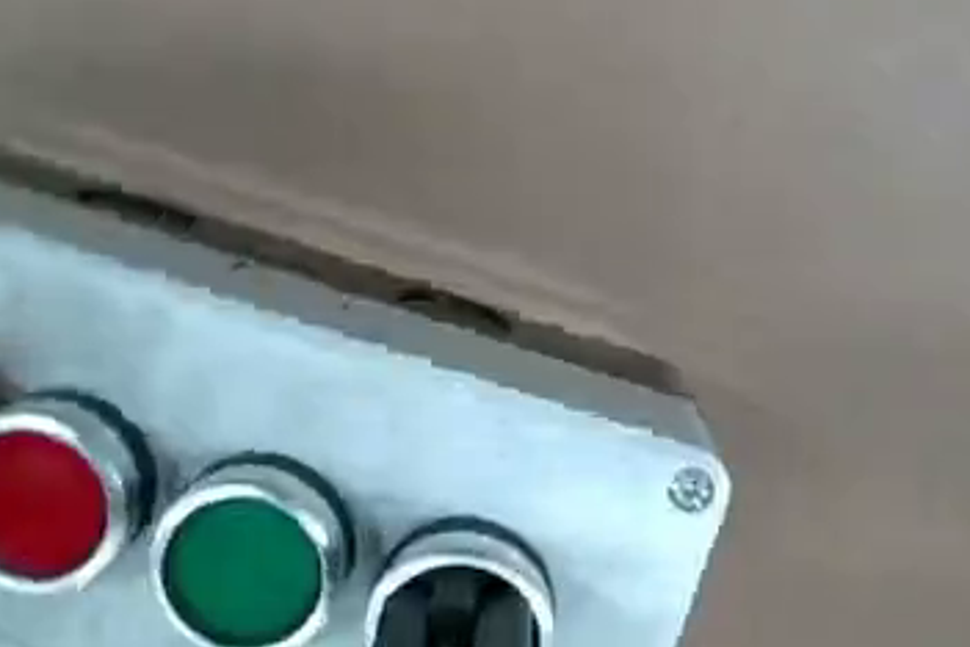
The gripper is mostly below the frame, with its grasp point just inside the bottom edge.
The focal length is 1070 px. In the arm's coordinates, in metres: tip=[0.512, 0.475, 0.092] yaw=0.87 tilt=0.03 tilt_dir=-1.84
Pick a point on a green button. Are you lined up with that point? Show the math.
Green button: at (239, 570)
Where the gripper would land: (496, 466)
Offset right in the image ~ -0.033 m
Offset up in the image ~ 0.010 m, after correcting for the viewing angle (in raw pixels, the point is below the landing spot)
Image right, in the arm's axes = (cos(yaw), sin(yaw)) = (cos(0.87), sin(0.87)) = (0.645, 0.764)
Image up, in the arm's axes = (-sin(yaw), cos(yaw)) = (-0.764, 0.645)
Move = offset right * image right + offset up * image up = -0.033 * (0.645, 0.764) + 0.010 * (-0.764, 0.645) = (-0.029, -0.019) m
New position = tip + move = (0.512, 0.475) + (-0.029, -0.019) = (0.483, 0.456) m
Distance to move = sqrt((-0.029)**2 + (-0.019)**2) = 0.035 m
Lined up (within 0.02 m)? 0.035 >= 0.02, so no
